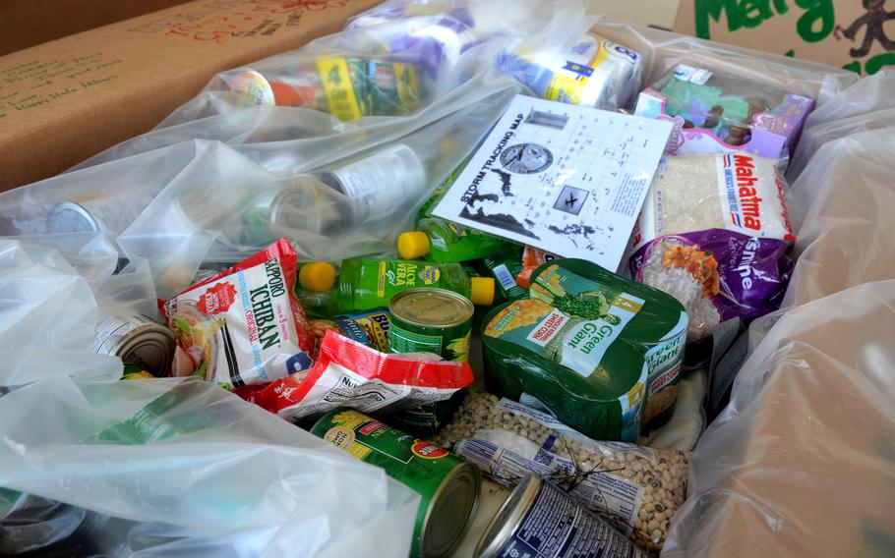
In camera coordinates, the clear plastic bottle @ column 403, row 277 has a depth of eight hundred fifty-nine millimetres.
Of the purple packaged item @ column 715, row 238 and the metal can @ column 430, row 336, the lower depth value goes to the metal can.
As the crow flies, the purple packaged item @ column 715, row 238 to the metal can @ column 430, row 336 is three hundred six millimetres.
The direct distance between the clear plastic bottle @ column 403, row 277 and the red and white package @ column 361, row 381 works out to one hundred ninety-two millimetres.
